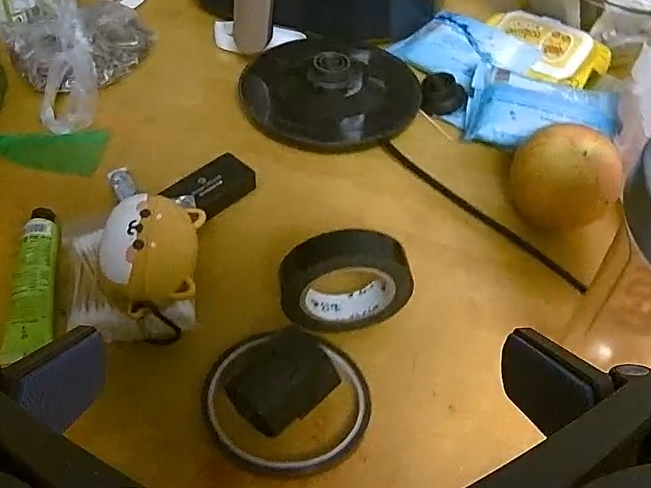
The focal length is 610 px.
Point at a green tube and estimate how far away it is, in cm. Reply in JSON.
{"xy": [30, 327], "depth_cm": 32.6}
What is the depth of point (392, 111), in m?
0.47
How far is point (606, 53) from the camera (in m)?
0.49
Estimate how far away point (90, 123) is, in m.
0.47
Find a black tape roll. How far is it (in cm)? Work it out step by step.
Pixel: (373, 254)
Edges: (280, 293), (408, 267)
Span in pixels = √((408 − 280)² + (293 − 267)²) = 131 px
True span ≈ 6.8 cm
Depth = focal length × true span / span in pixels = 610 × 6.8 / 131 = 31.7 cm
